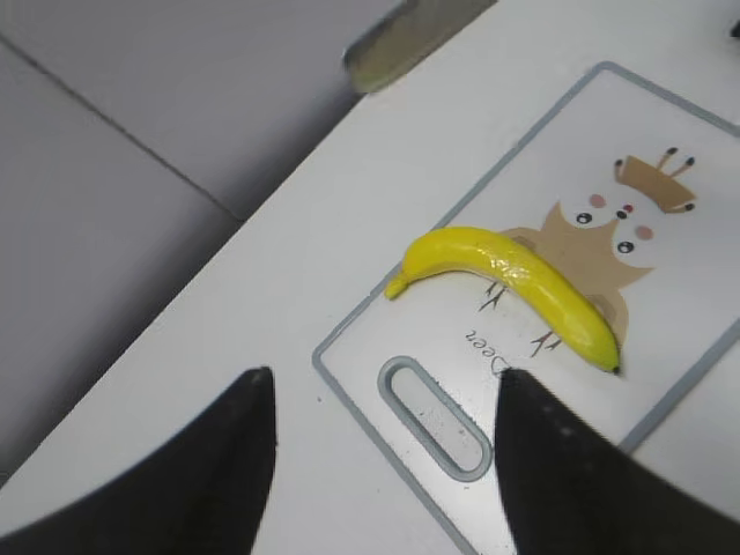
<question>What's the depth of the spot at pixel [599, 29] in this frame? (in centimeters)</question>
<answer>50.4cm</answer>
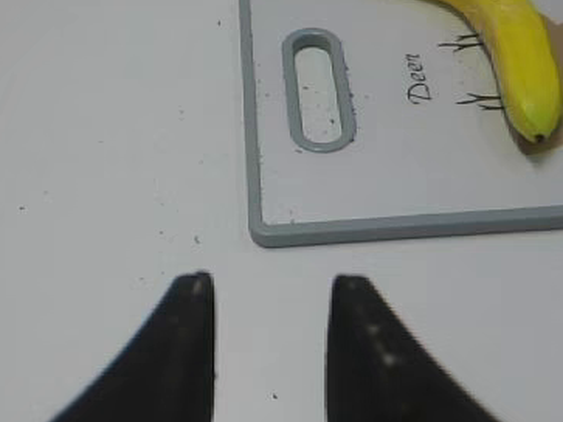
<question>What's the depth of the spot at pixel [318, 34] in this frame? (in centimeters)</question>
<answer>50.8cm</answer>
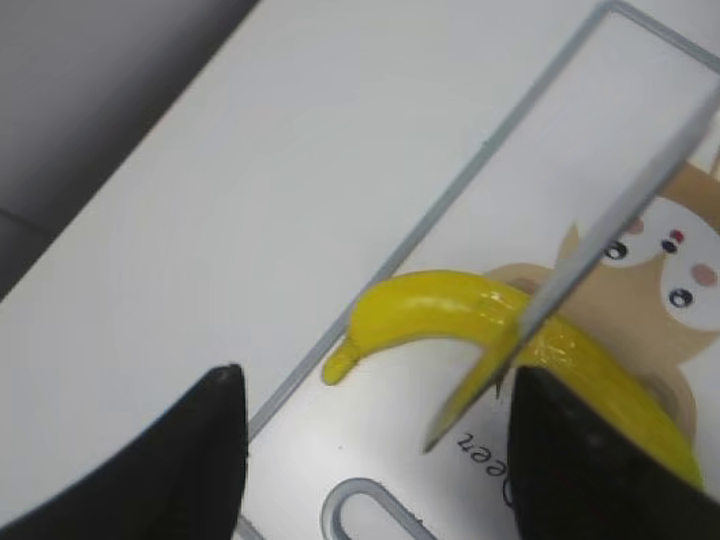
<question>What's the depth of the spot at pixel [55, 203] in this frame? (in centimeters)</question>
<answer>42.9cm</answer>
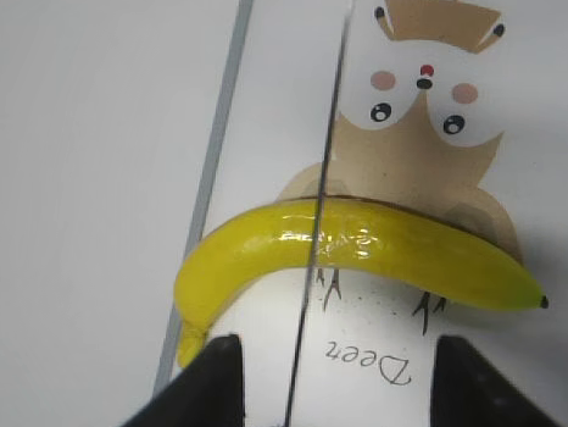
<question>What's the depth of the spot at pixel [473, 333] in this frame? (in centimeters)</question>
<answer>30.0cm</answer>
